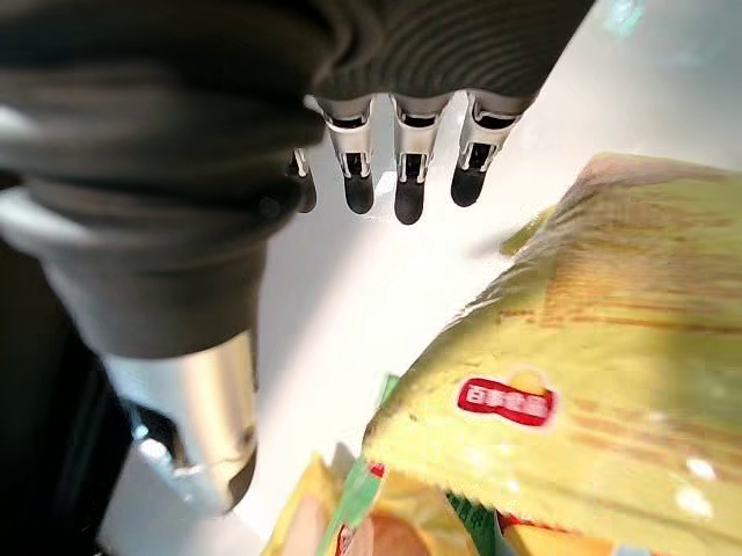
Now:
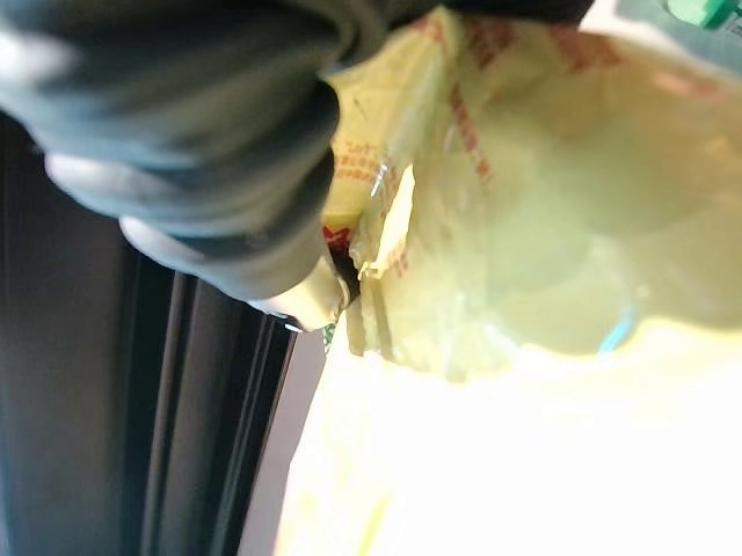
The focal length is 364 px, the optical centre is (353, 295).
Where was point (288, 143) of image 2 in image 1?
on the gripper
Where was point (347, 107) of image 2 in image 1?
out of view
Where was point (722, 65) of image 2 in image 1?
out of view
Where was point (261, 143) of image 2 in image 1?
on the gripper
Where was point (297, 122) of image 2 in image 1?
on the gripper
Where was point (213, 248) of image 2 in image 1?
on the gripper
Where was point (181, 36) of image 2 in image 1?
on the gripper
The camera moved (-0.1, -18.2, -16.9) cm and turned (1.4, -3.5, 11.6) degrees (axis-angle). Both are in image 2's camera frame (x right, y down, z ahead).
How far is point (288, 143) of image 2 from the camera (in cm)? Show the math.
Match in image 1: it moves with the camera, so can't triangulate
Depth by eye ≈ 6.3 cm
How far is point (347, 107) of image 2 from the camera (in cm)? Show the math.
Match in image 1: out of view, so can't triangulate
Depth by eye ≈ 14.3 cm
